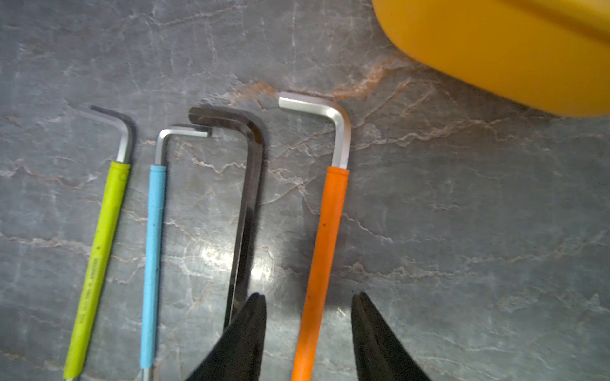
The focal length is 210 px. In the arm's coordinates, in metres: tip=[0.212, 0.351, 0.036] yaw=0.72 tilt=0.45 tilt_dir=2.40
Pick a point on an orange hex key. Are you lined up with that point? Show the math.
Orange hex key: at (297, 102)
Where the gripper would land: (307, 290)
Error right in the picture: about -0.007 m
Error up in the picture: about 0.091 m
Picture right, in the arm's axes = (cos(yaw), sin(yaw)) = (cos(0.72), sin(0.72)) = (0.752, 0.659)
Picture up, in the arm's axes = (-sin(yaw), cos(yaw)) = (-0.659, 0.752)
Move = error right * picture right + error up * picture up = -0.007 * (0.752, 0.659) + 0.091 * (-0.659, 0.752) = (-0.065, 0.064) m
New position = tip + move = (0.212, 0.351) + (-0.065, 0.064) = (0.147, 0.415) m
Distance to move = sqrt((-0.065)^2 + 0.064^2) = 0.091 m
Lined up (within 0.02 m)? 0.091 >= 0.02, so no
